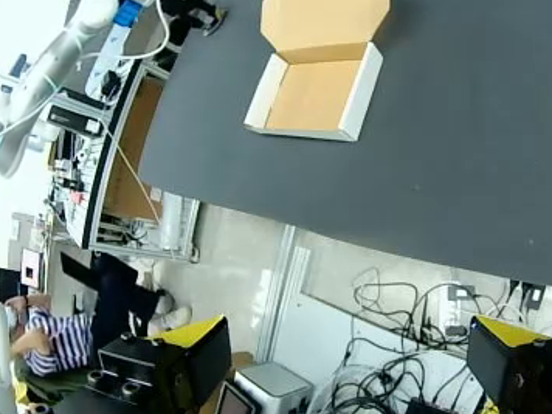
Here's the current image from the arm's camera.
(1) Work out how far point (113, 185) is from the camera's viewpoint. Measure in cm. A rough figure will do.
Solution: The depth is 163 centimeters.
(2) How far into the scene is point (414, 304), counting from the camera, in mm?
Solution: Roughly 1000 millimeters.
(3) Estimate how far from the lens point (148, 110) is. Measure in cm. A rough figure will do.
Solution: Somewhere near 170 centimeters.
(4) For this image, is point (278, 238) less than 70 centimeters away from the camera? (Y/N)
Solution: N
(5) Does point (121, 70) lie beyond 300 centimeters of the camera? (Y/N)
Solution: N
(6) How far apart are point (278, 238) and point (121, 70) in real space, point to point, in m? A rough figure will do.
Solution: About 1.25 meters.
